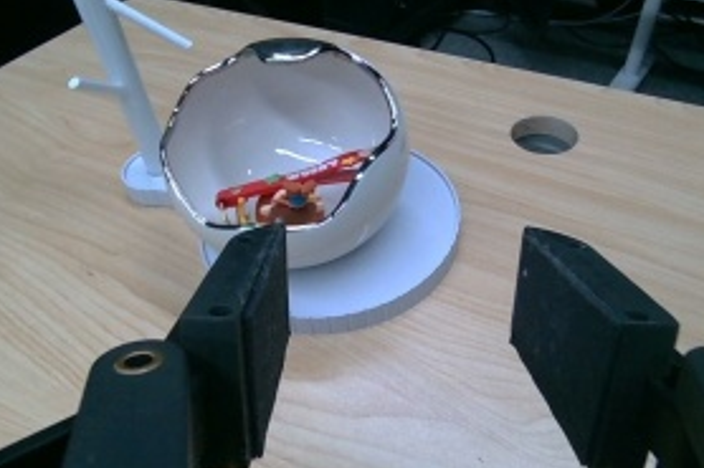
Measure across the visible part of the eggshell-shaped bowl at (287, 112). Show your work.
Physical span ~ 13.7 cm
Opposite edges: (169, 122), (403, 177)
Apparent span = sqrt((403 - 169)**2 + (177 - 122)**2) = 240 px
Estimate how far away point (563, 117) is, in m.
0.43
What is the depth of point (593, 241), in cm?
34.2
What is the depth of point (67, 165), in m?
0.45
